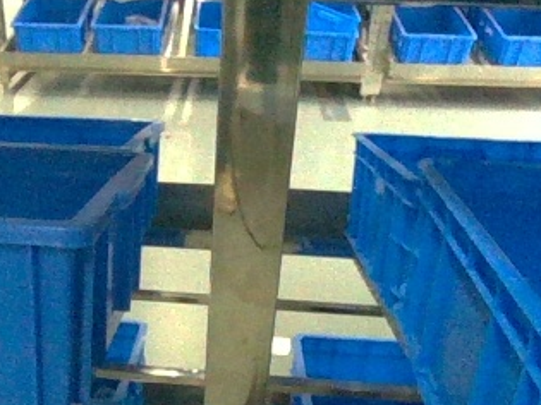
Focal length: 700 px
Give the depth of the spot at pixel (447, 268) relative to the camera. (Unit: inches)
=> 22.8
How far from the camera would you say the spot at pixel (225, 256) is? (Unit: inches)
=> 14.5
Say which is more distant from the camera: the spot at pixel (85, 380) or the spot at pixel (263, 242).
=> spot at pixel (85, 380)
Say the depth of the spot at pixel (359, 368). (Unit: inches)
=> 50.1
